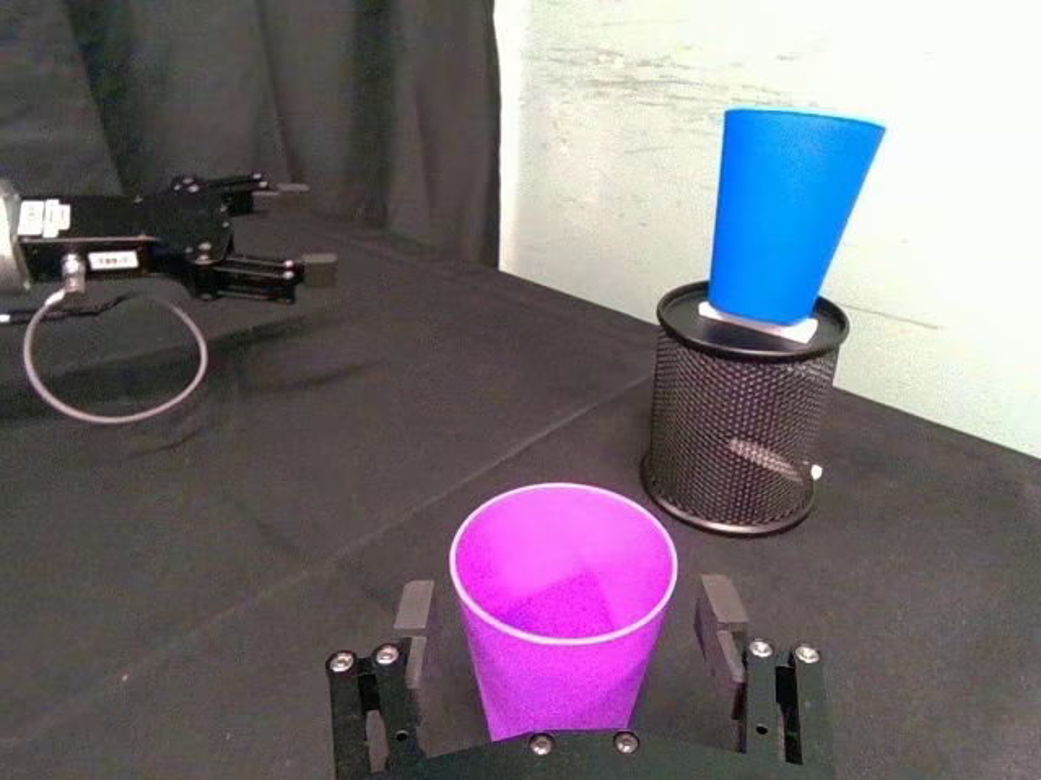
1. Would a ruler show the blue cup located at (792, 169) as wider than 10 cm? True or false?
False
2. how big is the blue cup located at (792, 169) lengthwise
About 8.2 cm
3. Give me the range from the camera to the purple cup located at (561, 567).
About 22.1 cm
